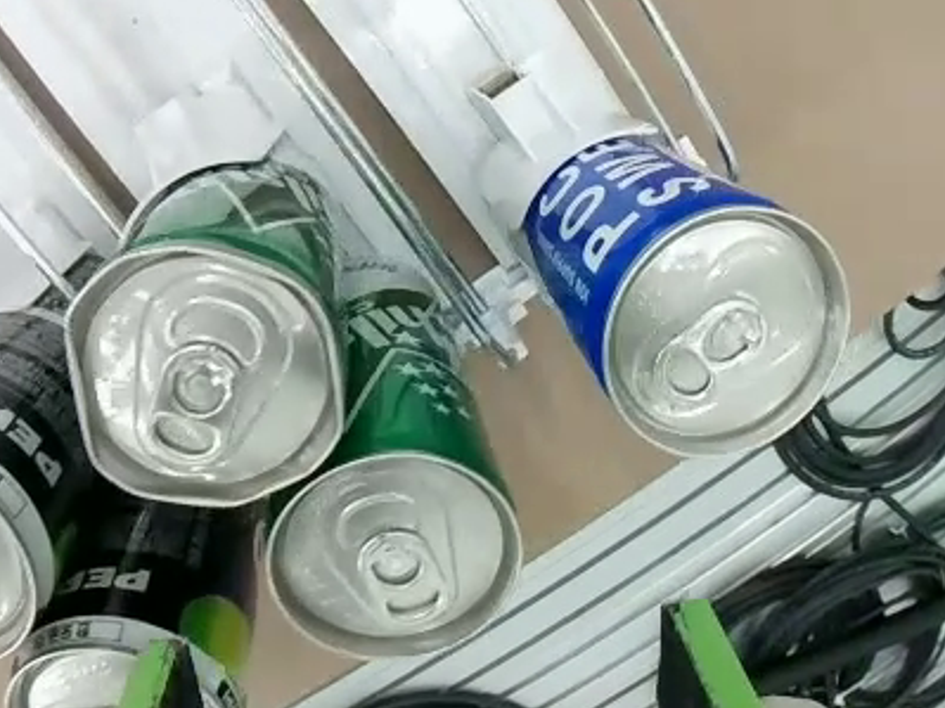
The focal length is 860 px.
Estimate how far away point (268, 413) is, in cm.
14.9
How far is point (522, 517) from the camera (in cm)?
33.6
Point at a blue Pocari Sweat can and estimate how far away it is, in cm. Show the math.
Position in the image: (697, 294)
Opposite edges: (585, 355), (792, 217)
Span in the image = √((792 - 585)² + (355 - 217)²) = 249 px
True span ≈ 4.7 cm
Distance from the camera = focal length × true span / span in the image = 860 × 4.7 / 249 = 16.2 cm
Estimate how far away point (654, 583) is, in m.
0.55
